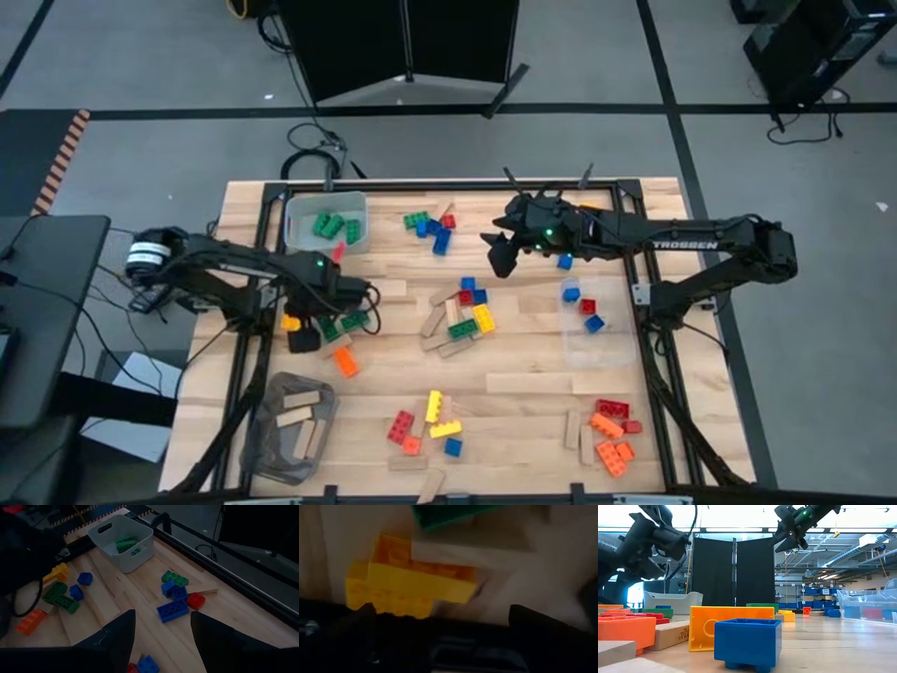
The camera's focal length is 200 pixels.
What's the hand-relative offset to the yellow brick at (415, 586)? Answer in millimeters.
left 18 millimetres, up 10 millimetres and forward 17 millimetres
